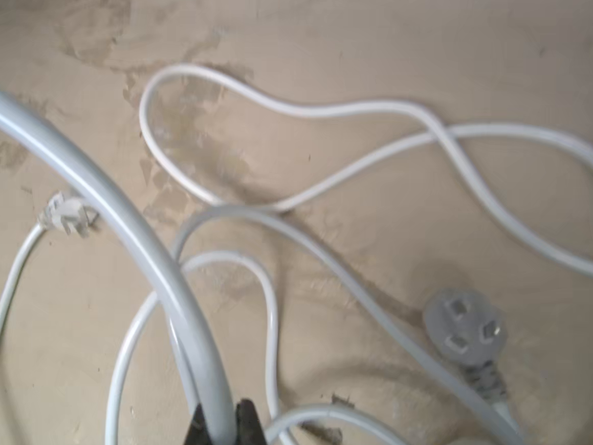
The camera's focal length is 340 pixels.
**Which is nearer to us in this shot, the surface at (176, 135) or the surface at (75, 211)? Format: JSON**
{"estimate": "surface at (75, 211)"}

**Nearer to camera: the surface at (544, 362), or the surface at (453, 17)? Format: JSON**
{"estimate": "surface at (544, 362)"}

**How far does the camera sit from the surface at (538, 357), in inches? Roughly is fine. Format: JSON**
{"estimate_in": 8}

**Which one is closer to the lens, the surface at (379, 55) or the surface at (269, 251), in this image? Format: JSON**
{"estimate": "surface at (269, 251)"}

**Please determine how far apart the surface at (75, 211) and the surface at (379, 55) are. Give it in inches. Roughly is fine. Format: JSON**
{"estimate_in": 10}

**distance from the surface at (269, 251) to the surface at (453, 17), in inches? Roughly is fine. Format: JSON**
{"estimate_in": 8}

